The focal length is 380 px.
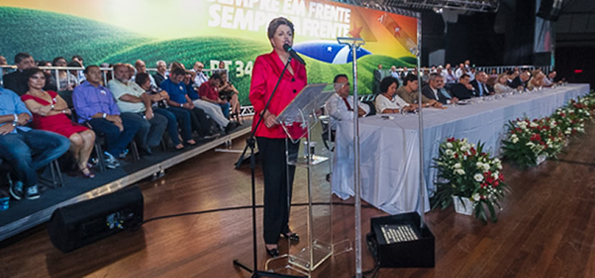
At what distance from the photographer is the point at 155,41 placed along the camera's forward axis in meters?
7.90

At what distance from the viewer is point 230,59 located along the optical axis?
9.31m

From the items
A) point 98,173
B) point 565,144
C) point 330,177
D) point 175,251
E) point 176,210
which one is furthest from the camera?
point 565,144

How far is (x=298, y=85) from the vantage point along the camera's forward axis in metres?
2.15

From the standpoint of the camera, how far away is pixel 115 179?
3.69 meters

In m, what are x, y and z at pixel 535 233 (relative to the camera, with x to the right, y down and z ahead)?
(1.65, 0.65, 2.66)

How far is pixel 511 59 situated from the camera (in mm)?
15641

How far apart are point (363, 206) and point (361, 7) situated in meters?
11.0

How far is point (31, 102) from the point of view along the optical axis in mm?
3506

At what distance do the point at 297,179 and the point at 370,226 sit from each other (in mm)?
1299

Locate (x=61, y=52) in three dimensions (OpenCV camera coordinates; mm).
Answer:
(-4037, -1472, 6547)

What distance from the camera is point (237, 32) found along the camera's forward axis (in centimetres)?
928

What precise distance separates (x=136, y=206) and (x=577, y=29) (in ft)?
62.7

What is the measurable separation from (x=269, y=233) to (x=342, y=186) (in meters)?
1.32

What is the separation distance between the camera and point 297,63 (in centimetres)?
218

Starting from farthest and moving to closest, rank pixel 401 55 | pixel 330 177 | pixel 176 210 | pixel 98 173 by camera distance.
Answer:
pixel 401 55 > pixel 98 173 > pixel 176 210 > pixel 330 177

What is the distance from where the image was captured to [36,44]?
6227mm

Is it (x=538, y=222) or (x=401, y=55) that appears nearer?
(x=538, y=222)

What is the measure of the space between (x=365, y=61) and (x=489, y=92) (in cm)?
673

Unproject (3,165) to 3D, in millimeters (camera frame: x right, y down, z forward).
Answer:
(-2296, 208, 2990)

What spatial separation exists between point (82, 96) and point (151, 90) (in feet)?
4.91

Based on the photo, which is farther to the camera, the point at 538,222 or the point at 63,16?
the point at 63,16

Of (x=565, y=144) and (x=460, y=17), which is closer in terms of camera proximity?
(x=565, y=144)
